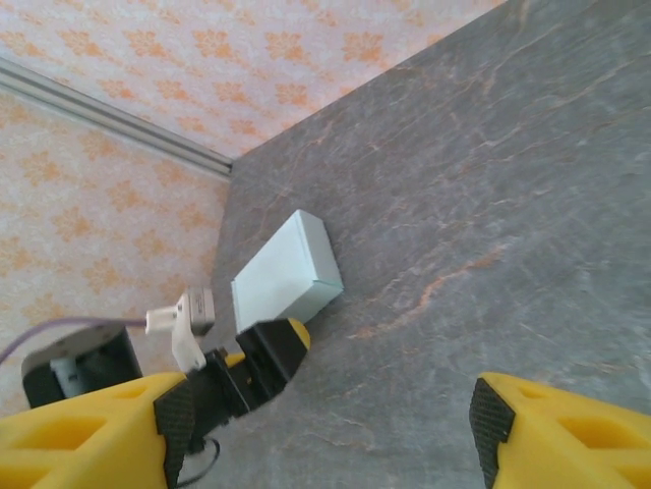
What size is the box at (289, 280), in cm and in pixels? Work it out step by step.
Physical span ~ 16.6 cm
Opposite edges: (237, 333), (330, 240)
Apparent span = sqrt((330 - 237)**2 + (333 - 240)**2) = 132 px
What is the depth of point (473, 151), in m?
0.355
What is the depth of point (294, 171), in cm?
57.9
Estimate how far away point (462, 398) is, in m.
0.302
